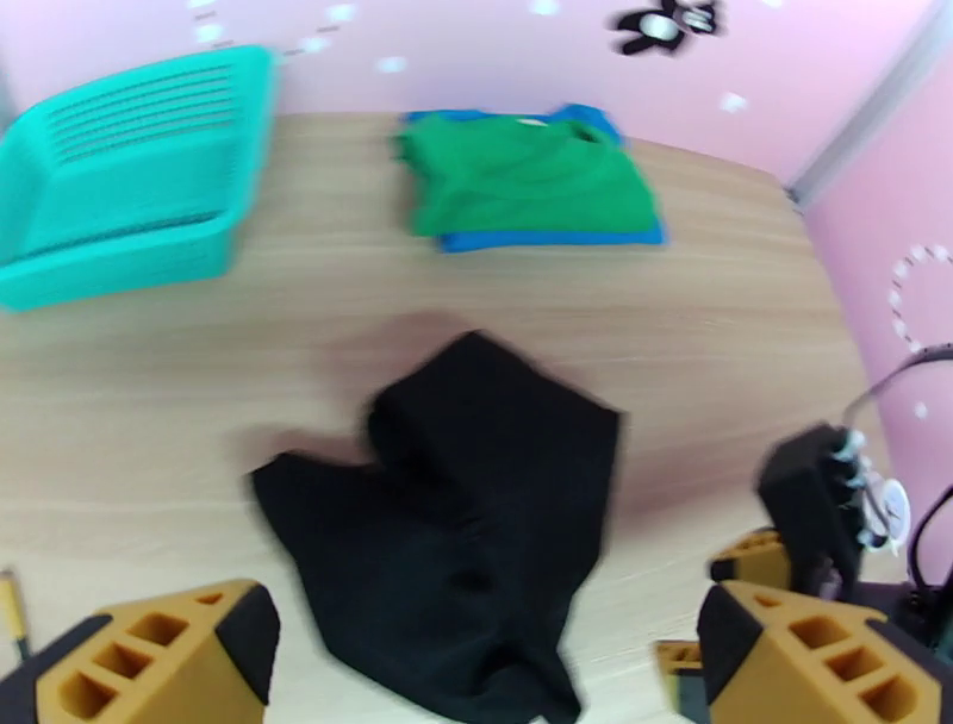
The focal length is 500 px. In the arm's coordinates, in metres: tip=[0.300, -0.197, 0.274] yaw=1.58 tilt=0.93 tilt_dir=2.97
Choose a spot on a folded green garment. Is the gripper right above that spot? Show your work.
Folded green garment: at (524, 179)
Going straight down, the gripper lands at: (406, 595)
Gap right in the picture ≈ 0.088 m
Gap up in the picture ≈ 0.346 m
Picture right, in the arm's axes = (cos(yaw), sin(yaw)) = (cos(1.58), sin(1.58)) = (-0.009, 1.000)
Picture up, in the arm's axes = (-sin(yaw), cos(yaw)) = (-1.000, -0.009)
Move = gap right × picture right + gap up × picture up = 0.088 × (-0.009, 1.000) + 0.346 × (-1.000, -0.009) = (-0.347, 0.085) m
Target = tip + move = (0.300, -0.197) + (-0.347, 0.085) = (-0.047, -0.112) m
Distance to move = √((-0.347)² + 0.085²) = 0.357 m
Lined up (within 0.02 m)? 0.357 ≥ 0.02, so no
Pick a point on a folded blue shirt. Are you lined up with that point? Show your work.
Folded blue shirt: at (554, 239)
Going straight down, the gripper lands at: (406, 595)
Gap right in the picture ≈ 0.132 m
Gap up in the picture ≈ 0.319 m
Picture right, in the arm's axes = (cos(yaw), sin(yaw)) = (cos(1.58), sin(1.58)) = (-0.009, 1.000)
Picture up, in the arm's axes = (-sin(yaw), cos(yaw)) = (-1.000, -0.009)
Move = gap right × picture right + gap up × picture up = 0.132 × (-0.009, 1.000) + 0.319 × (-1.000, -0.009) = (-0.320, 0.129) m
Target = tip + move = (0.300, -0.197) + (-0.320, 0.129) = (-0.020, -0.068) m
Distance to move = √((-0.320)² + 0.129²) = 0.345 m
Lined up (within 0.02 m)? 0.345 ≥ 0.02, so no
